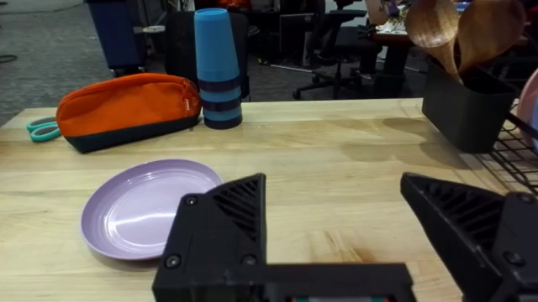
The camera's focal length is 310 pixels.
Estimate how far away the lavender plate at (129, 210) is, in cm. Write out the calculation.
Real size ≈ 16.9 cm
Edges: (101, 253), (181, 159)
Size in pixels = √((181 − 101)² + (253 − 159)²) = 123 px
Depth = focal length × real size / size in pixels = 310 × 16.9 / 123 = 42.6 cm
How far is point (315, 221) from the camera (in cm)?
39.0
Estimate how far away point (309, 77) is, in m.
2.965
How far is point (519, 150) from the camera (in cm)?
50.5
